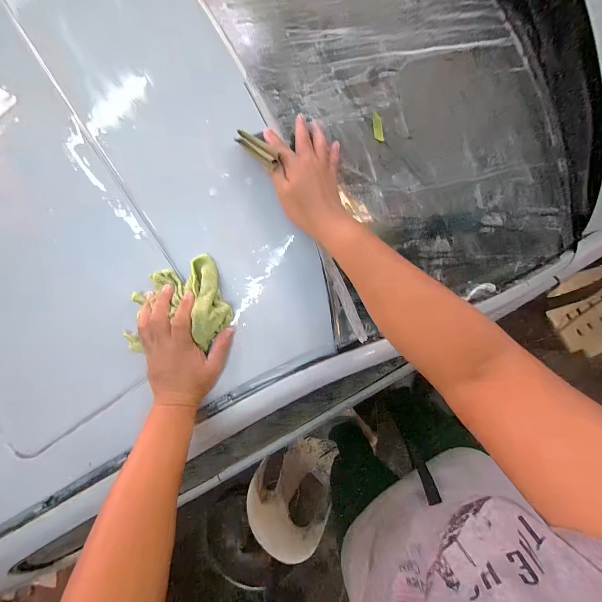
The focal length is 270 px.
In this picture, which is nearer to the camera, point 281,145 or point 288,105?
point 281,145

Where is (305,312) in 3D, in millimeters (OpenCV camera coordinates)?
(7, 18, 418)

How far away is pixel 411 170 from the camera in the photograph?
18.93 inches

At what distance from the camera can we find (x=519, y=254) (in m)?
0.618

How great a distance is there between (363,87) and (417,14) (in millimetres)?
248

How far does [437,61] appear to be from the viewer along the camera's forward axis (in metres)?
0.536

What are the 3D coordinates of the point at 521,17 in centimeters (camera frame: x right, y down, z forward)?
(55.2, -71.2, 67.9)

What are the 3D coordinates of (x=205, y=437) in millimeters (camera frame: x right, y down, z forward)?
(-168, 240, 475)

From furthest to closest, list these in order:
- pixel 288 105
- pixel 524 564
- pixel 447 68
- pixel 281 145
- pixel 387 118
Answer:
pixel 447 68
pixel 387 118
pixel 288 105
pixel 281 145
pixel 524 564

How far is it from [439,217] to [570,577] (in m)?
0.482

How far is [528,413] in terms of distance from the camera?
0.757ft

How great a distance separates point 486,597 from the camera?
0.184m

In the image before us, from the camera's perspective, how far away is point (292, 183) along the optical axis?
1.141 ft

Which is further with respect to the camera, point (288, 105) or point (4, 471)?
point (4, 471)

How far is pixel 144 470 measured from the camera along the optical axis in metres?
0.307

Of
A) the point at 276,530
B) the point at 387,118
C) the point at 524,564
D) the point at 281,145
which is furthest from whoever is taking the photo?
the point at 276,530

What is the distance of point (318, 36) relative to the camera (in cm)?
44.7

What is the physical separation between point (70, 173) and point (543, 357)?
2.231 m

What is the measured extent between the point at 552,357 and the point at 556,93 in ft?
3.487

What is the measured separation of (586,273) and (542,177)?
2.178ft

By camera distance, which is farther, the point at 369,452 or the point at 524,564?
the point at 369,452

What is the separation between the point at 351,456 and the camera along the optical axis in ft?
3.733

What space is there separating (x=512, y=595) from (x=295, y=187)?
0.406 m
